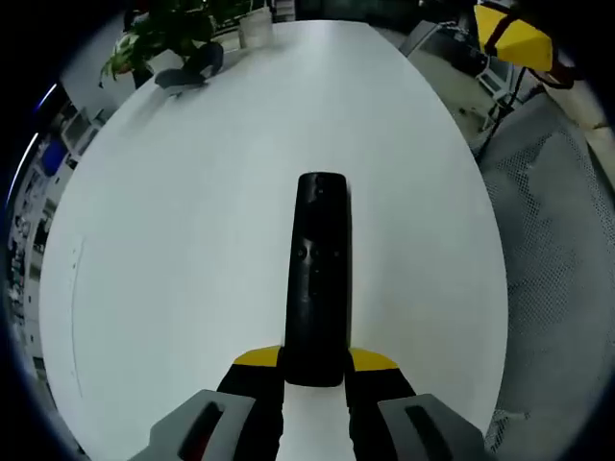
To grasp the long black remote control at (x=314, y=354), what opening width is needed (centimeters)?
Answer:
approx. 4 cm
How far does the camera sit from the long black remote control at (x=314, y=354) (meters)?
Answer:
approx. 0.12 m
